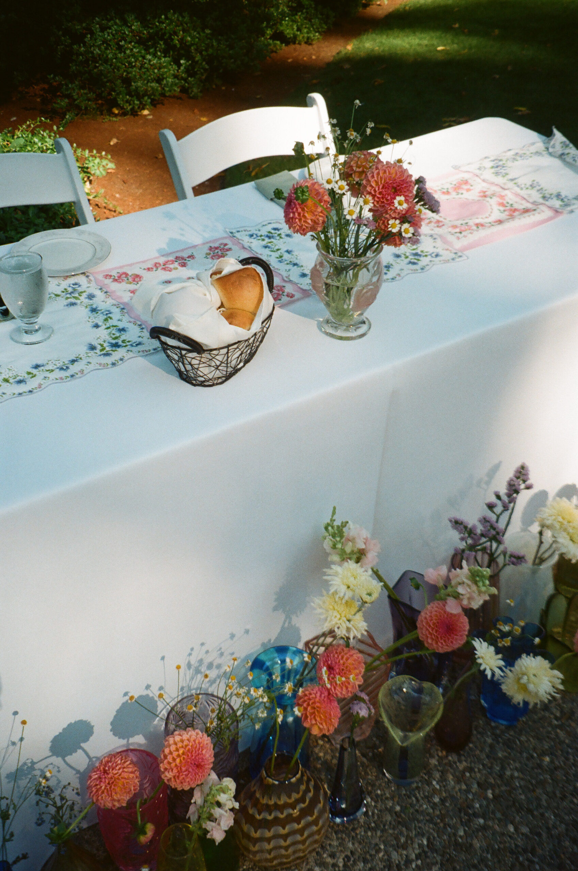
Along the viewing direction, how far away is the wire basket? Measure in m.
1.79 m

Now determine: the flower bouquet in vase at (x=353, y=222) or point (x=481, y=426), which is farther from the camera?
point (x=481, y=426)

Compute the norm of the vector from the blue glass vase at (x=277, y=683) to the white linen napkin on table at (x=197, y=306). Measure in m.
0.78 m

